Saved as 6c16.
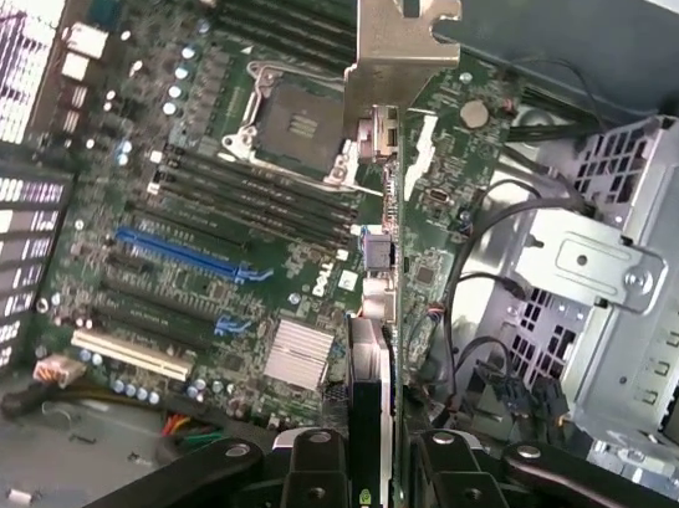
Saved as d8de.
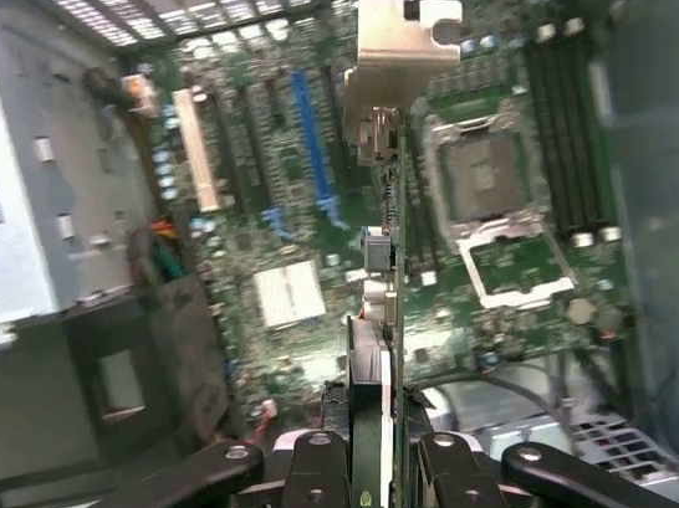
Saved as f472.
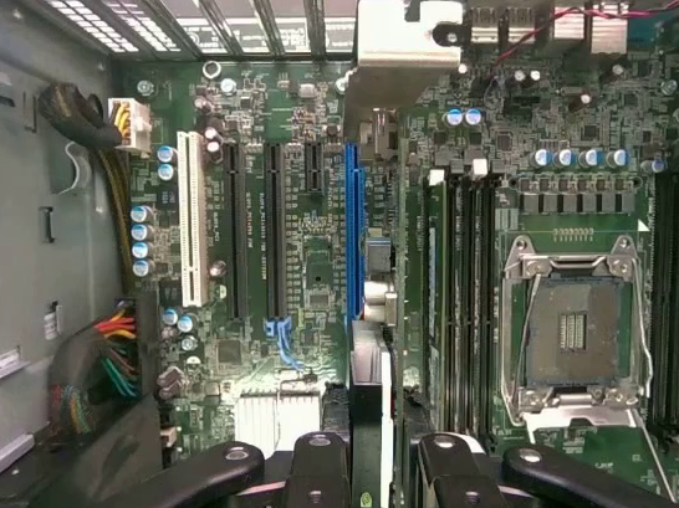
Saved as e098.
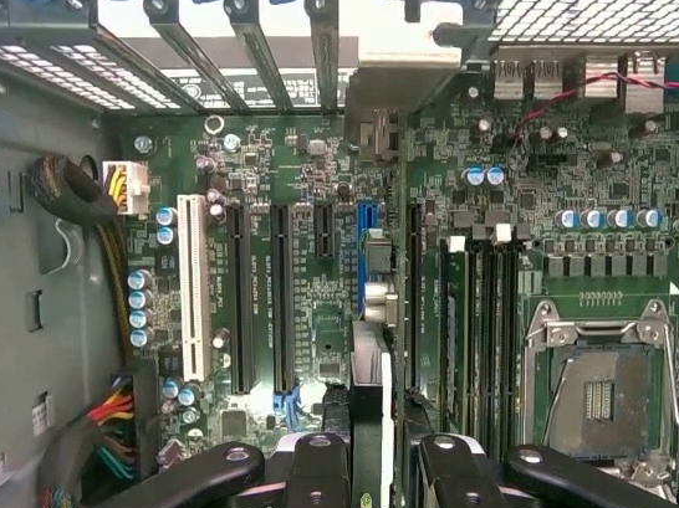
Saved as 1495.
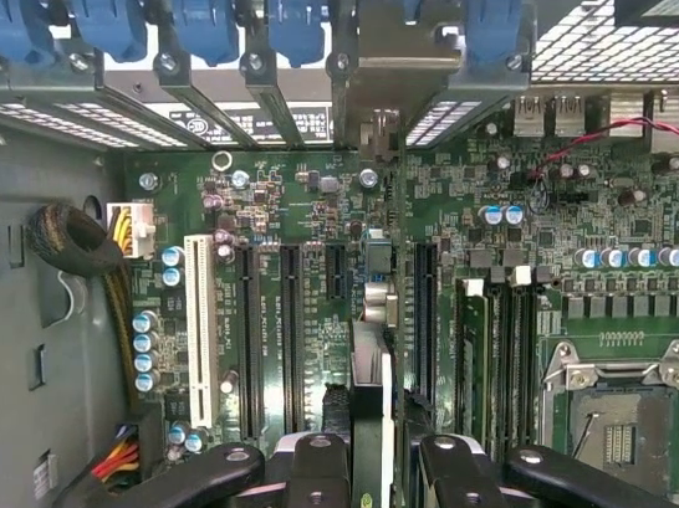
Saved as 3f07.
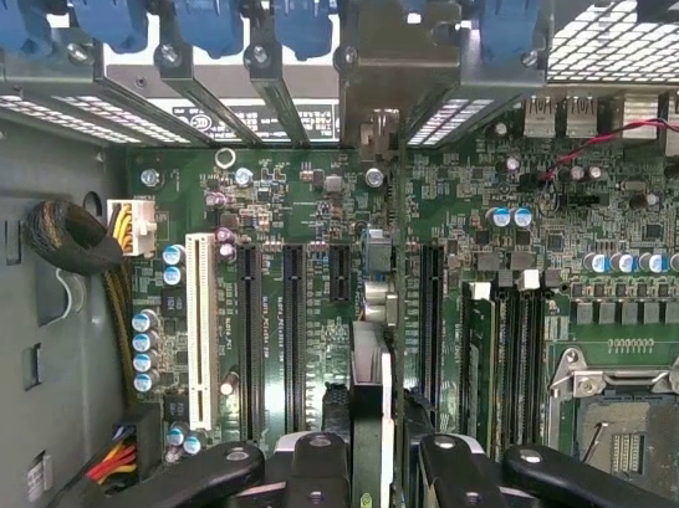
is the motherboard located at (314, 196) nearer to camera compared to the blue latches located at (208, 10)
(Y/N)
N
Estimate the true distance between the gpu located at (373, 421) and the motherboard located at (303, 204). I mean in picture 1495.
12.0 cm
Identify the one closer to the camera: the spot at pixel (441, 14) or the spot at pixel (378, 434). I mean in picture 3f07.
the spot at pixel (441, 14)
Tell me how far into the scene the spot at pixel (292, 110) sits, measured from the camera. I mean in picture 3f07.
14.8 cm
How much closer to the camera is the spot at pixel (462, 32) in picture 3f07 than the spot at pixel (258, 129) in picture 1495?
7.7 cm
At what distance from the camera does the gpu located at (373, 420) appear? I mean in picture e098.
12.8 cm
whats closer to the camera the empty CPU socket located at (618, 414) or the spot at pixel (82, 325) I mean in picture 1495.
the spot at pixel (82, 325)
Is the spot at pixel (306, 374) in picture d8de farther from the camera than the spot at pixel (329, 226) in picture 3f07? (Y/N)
Y
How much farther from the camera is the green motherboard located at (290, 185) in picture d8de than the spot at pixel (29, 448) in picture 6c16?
7.0 cm
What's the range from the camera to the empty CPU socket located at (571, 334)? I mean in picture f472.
25.9 cm
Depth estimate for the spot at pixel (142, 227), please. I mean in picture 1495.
20.8 cm
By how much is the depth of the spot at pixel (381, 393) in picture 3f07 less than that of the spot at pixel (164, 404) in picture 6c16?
23.8 cm
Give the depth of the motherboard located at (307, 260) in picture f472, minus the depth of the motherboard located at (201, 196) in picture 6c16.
-10.0 cm
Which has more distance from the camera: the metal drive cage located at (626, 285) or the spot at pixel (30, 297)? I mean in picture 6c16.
the spot at pixel (30, 297)
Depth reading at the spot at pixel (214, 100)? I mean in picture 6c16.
34.9 cm
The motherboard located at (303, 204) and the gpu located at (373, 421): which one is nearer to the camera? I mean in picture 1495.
the gpu
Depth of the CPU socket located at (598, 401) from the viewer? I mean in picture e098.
24.2 cm
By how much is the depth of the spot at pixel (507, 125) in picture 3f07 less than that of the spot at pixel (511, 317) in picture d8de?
15.6 cm
